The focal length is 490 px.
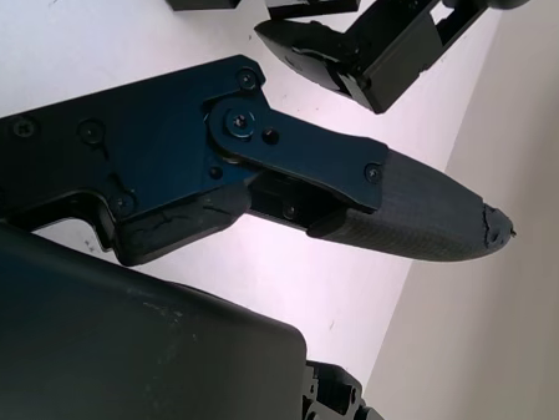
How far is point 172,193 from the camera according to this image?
3.12 inches

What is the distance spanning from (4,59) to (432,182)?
0.173 metres

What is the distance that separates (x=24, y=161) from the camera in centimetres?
7.2

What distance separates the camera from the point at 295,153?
0.087m

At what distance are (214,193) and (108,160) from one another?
18mm

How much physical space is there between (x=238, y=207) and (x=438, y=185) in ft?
0.139

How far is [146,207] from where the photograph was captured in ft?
0.254

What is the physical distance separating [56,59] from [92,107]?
0.150 metres

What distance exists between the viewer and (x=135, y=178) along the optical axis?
7.8 cm

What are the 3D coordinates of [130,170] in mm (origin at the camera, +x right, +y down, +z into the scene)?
(-24, -6, 77)

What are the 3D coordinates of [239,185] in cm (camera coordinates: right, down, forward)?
(-0.7, -0.4, 8.5)

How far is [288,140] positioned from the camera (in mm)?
87

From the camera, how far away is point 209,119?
8.2 cm

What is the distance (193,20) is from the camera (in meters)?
0.250

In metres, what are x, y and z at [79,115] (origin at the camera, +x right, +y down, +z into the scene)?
(-0.031, -0.015, 0.076)

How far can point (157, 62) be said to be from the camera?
23.9cm

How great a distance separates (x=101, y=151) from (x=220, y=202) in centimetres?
2.1
